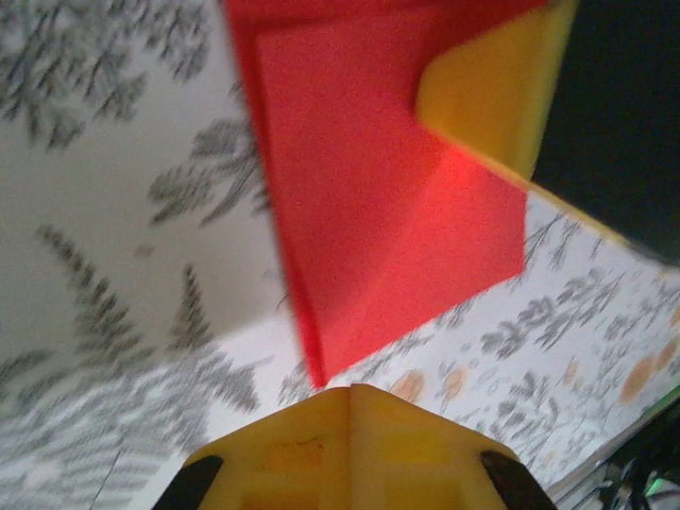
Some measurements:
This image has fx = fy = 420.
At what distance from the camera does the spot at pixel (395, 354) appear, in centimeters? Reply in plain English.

The camera is separated from the spot at pixel (395, 354) by 14.4 cm.

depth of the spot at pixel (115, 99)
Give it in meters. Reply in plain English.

The distance from the camera to the spot at pixel (115, 99) is 0.077 m.

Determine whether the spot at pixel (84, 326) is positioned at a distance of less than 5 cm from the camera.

No

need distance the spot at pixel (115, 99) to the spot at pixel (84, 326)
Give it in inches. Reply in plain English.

The Euclidean distance from the spot at pixel (115, 99) to the spot at pixel (84, 326) measures 1.9 in.

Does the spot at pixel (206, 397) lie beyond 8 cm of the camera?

Yes

